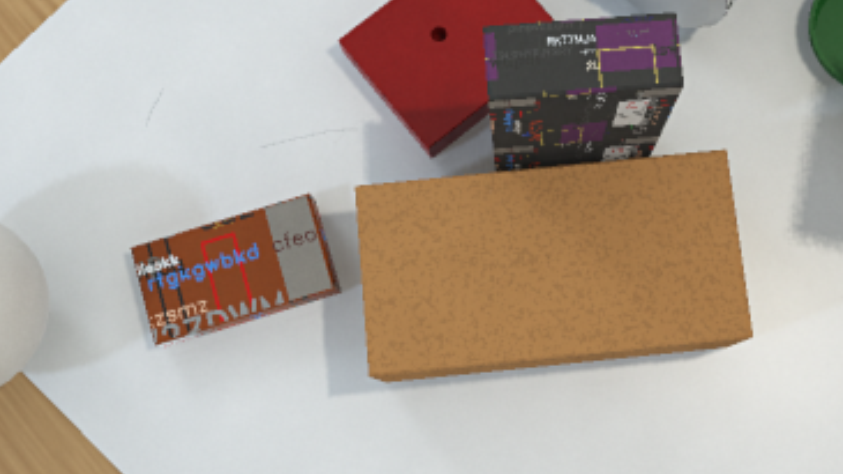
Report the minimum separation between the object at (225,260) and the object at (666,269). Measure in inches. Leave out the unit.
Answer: 0.5
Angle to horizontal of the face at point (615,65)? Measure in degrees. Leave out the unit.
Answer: 0
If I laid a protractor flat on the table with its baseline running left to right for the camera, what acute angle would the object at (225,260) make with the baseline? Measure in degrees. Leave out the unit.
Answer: 16
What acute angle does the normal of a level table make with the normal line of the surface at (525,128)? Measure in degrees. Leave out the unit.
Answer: 90
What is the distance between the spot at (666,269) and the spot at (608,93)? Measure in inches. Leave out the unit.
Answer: 3.0
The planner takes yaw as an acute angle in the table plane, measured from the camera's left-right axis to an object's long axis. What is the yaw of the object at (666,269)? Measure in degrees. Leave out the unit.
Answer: 5
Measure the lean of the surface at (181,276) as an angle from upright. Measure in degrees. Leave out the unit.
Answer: 90
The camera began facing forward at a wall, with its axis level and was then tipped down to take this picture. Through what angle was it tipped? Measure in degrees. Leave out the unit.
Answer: 78
